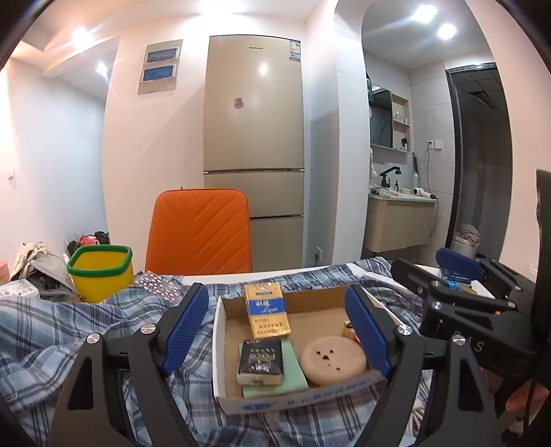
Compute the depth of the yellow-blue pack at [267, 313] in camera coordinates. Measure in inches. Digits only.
11.1

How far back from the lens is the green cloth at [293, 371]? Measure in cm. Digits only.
20.2

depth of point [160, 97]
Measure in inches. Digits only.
46.7

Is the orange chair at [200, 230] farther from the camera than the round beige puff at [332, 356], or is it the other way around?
orange chair

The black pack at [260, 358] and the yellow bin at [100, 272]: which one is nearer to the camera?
black pack

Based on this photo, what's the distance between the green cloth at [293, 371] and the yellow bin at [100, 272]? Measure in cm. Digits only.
33.4

